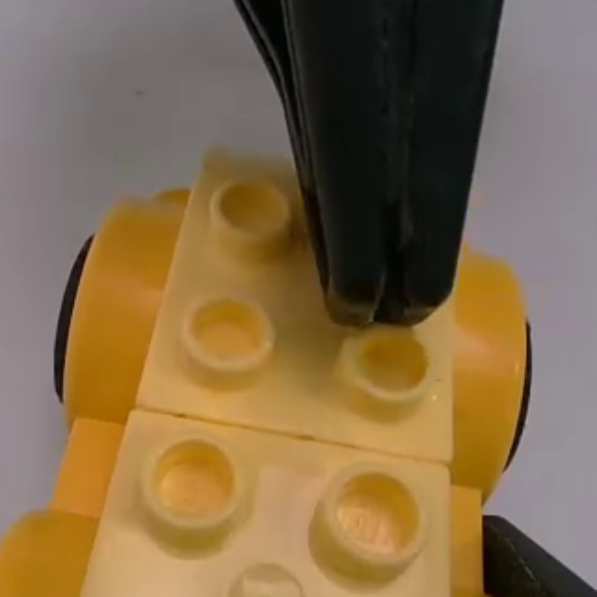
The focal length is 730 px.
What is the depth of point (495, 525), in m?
0.086
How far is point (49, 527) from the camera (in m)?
0.077
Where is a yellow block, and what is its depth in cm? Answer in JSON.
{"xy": [266, 588], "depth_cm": 6.3}
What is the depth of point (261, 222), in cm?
8.1
